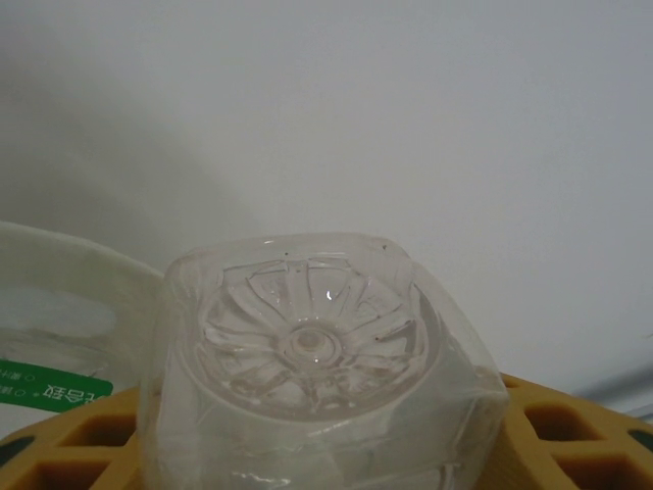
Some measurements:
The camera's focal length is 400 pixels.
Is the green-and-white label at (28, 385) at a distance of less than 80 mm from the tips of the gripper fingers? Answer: no
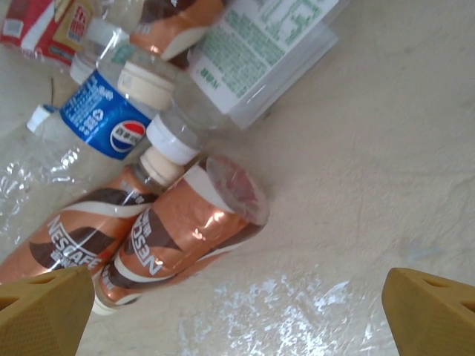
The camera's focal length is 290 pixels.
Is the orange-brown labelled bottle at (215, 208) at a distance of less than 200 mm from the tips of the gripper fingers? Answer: yes
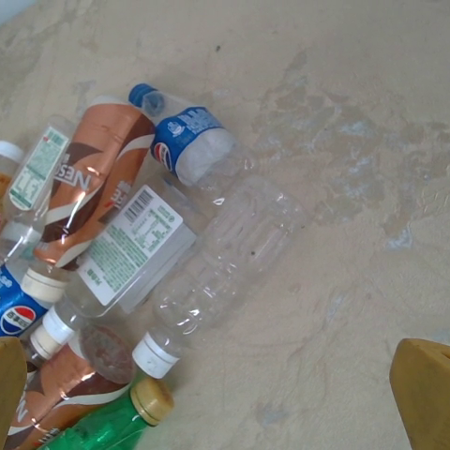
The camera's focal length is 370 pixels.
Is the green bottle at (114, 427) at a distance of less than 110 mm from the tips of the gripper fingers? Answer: no
